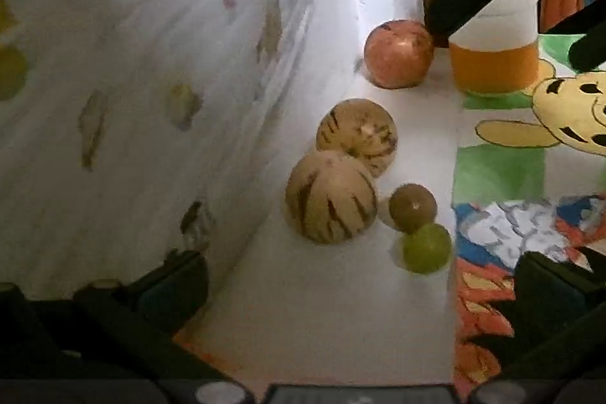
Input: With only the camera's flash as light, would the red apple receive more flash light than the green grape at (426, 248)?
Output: no
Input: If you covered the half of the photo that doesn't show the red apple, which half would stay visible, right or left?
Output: right
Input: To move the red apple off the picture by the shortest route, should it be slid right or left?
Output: right
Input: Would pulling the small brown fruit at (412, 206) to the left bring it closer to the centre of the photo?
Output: yes
